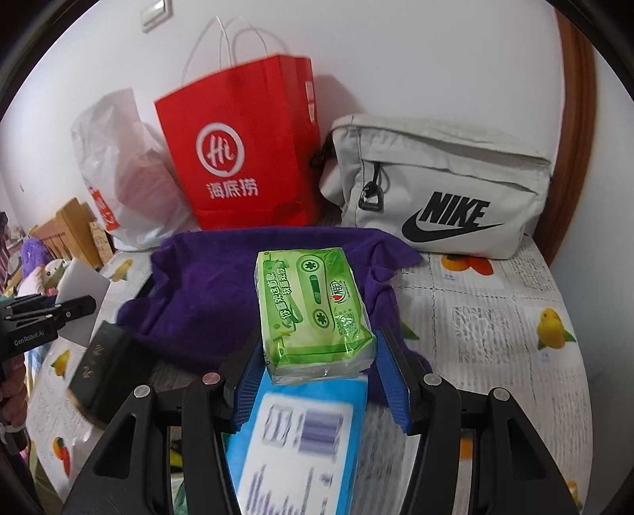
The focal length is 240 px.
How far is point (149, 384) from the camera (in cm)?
21.5
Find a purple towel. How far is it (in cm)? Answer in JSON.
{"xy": [201, 311], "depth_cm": 28.6}
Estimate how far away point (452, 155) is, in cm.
24.7
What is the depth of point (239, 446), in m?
0.127
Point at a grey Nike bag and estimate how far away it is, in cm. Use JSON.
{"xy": [450, 188], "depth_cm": 25.7}
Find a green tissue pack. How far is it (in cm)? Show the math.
Pixel: (316, 326)
Opposite edges: (260, 320), (364, 306)
Size in the image = √((364 − 260)² + (320 − 306)²) = 105 px
Physical size ≈ 5.2 cm
Depth = focal length × physical size / size in the image = 240 × 5.2 / 105 = 11.9 cm
